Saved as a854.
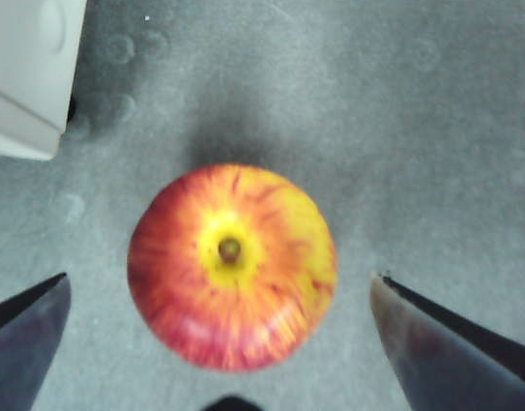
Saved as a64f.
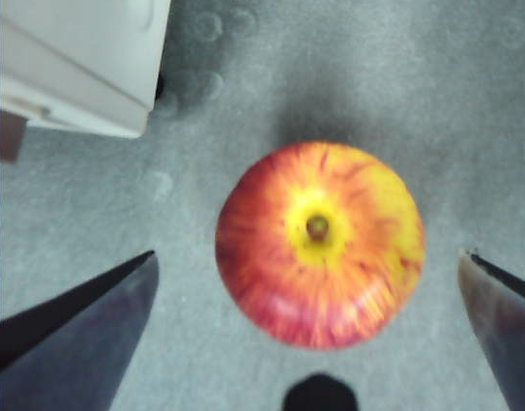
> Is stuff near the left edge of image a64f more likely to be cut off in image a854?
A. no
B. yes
B.
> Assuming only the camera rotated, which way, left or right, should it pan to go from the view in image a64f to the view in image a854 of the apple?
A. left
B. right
B.
